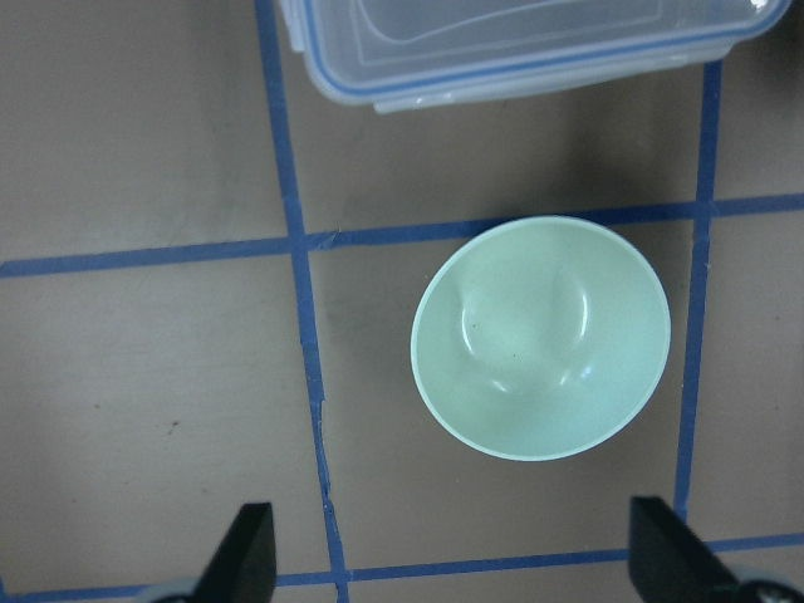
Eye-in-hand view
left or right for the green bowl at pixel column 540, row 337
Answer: Right.
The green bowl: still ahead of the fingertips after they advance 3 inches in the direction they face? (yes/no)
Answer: Yes.
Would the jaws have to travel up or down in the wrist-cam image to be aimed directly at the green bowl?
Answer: Up.
